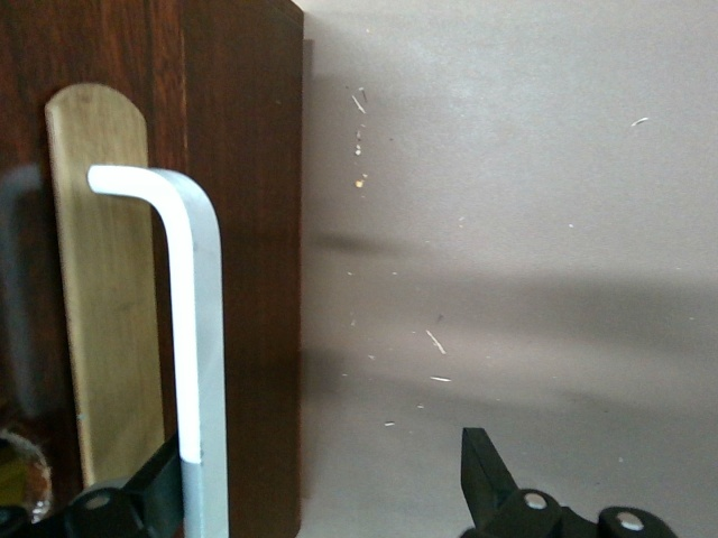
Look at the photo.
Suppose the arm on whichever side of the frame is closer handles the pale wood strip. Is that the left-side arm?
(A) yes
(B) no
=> A
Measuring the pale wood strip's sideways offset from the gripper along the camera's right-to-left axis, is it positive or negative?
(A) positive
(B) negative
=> A
